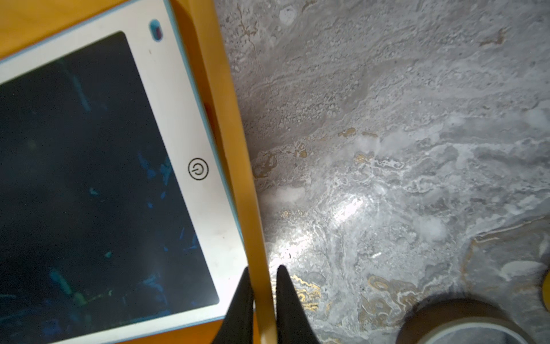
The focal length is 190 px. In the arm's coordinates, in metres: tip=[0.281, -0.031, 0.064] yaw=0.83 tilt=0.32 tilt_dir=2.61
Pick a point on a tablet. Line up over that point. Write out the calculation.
Tablet: at (123, 258)
Where the gripper would land: (269, 279)
Gap right in the image ≈ -0.107 m
Gap up in the image ≈ -0.016 m (measured parallel to the ground, though from here the point appears above the landing spot)
Image right, in the arm's axes = (cos(yaw), sin(yaw)) = (cos(0.83), sin(0.83)) = (0.675, 0.738)
Image up, in the arm's axes = (-sin(yaw), cos(yaw)) = (-0.738, 0.675)
Move = gap right * image right + gap up * image up = -0.107 * (0.675, 0.738) + (-0.016) * (-0.738, 0.675) = (-0.060, -0.090) m
Goal = tip + move = (0.281, -0.031) + (-0.060, -0.090) = (0.221, -0.121) m
Length of the move = sqrt((-0.060)^2 + (-0.090)^2) = 0.108 m
Lined up to begin with (within 0.02 m)? 0.108 >= 0.02, so no
